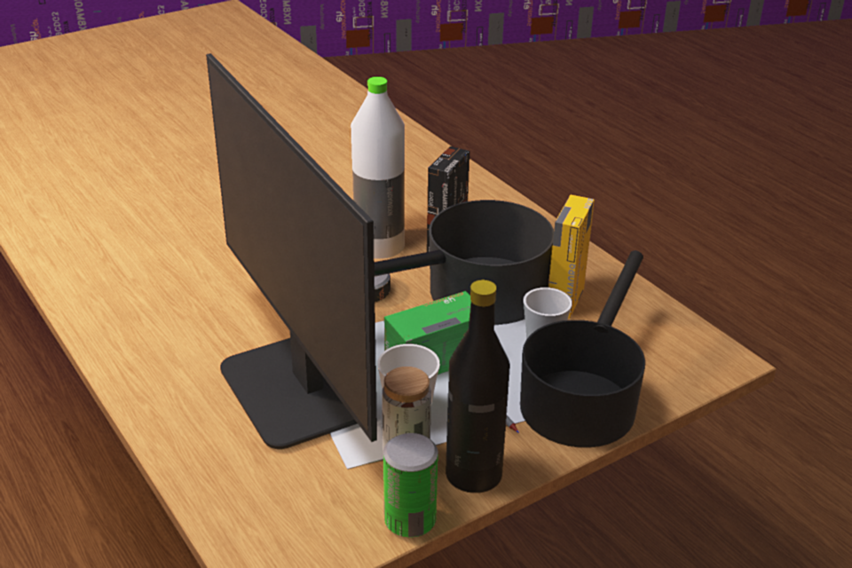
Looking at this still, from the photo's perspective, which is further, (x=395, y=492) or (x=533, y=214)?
(x=533, y=214)

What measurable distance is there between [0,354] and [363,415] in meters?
1.631

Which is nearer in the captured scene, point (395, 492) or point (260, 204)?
point (395, 492)

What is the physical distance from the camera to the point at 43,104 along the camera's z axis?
93.40 inches

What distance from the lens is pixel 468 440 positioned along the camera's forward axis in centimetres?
137.7

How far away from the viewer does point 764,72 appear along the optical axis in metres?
4.127

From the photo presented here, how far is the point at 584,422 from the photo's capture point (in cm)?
147.0

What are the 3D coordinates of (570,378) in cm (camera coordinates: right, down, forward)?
(21.3, 14.0, 161.3)

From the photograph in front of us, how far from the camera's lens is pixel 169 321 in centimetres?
172.7

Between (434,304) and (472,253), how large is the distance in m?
0.269

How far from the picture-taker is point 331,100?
7.893 ft

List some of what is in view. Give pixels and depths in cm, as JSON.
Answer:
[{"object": "pot", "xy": [584, 371], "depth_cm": 162.5}]

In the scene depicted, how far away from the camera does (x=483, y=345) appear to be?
1.312m

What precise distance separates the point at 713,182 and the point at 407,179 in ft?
5.274

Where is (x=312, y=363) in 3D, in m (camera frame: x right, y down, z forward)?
(-0.160, 0.112, 1.542)

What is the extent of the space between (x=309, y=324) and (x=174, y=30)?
1539mm

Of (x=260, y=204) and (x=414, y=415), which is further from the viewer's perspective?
(x=260, y=204)

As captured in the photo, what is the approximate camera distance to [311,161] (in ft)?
4.179
